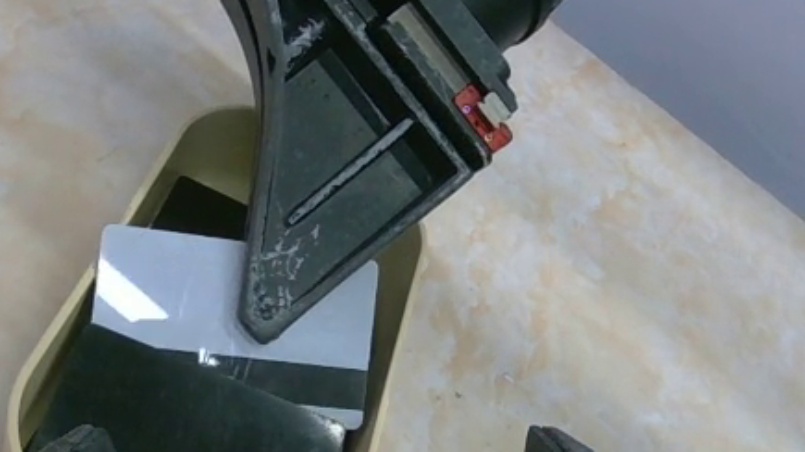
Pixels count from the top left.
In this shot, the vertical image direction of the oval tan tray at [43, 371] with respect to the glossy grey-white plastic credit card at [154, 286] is down.
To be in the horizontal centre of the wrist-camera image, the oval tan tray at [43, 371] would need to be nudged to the right.
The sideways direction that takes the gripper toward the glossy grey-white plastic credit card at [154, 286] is left.
